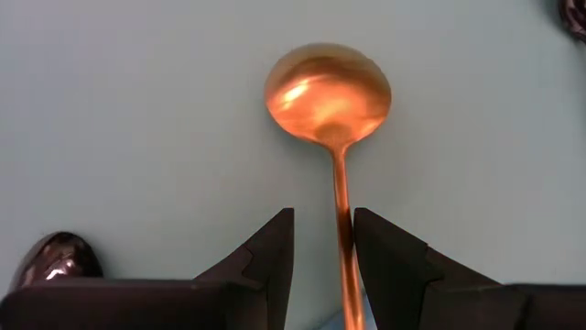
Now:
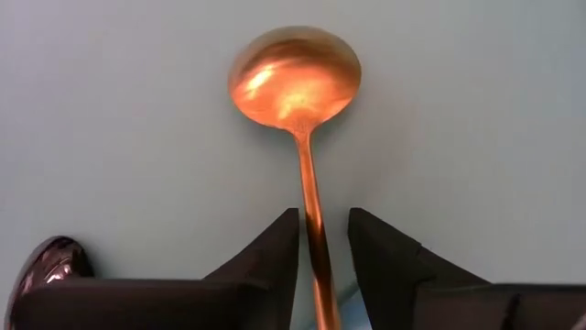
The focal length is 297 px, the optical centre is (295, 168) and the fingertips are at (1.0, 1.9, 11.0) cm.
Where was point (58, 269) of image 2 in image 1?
[60, 263]
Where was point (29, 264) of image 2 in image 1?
[30, 258]
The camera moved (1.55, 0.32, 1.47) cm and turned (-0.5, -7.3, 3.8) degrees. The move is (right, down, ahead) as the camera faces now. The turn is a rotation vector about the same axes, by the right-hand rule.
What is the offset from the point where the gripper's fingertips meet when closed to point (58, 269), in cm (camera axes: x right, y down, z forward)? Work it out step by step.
In image 1: (60, 263)
Lens distortion: small
With the camera's turn undone = (60, 263) rotated by (0.5, 7.3, -3.8) degrees = (123, 265)
Shift in x = 123 - 58 = 65 px
Pixels from centre = 123 - 295 = -172 px
Depth = (focal length * move right - pixels from centre * move ahead) / shift = (297 * 1.55 - (-172) * 1.47) / 65 = (460.35 - (-252.84)) / 65 = 713.19 / 65 = 11.0 cm
Right of the camera = (x - centre x) * depth / focal length = (58 - 295) * 11.0 / 297 = -8.8 cm
Down from the camera = (y - centre y) * depth / focal length = (269 - 168) * 11.0 / 297 = 3.7 cm
From the fingertips = (right, down, depth) - fingertips = (-8.8, 3.7, 11.0) - (1.0, 1.9, 11.0) = (-9.8, 1.8, 0.0) cm
Is that point where the fingertips would close? no
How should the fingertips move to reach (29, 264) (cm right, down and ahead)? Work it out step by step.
In image 1: (30, 258)
Lens distortion: small
With the camera's turn undone = (30, 258) rotated by (0.5, 7.3, -3.8) degrees = (97, 261)
Shift in x = 97 - 29 = 68 px
Pixels from centre = 97 - 295 = -198 px
Depth = (focal length * move right - pixels from centre * move ahead) / shift = (297 * 1.55 - (-198) * 1.47) / 68 = (460.35 - (-291.06)) / 68 = 751.41 / 68 = 11.1 cm
Right of the camera ≈ -10.1 cm
Down from the camera ≈ 3.6 cm
From the fingertips = (right, down, depth) - fingertips = (-10.1, 3.6, 11.1) - (1.0, 1.9, 11.0) = (-11.1, 1.7, 0.1) cm
Is that point where the fingertips would close? no
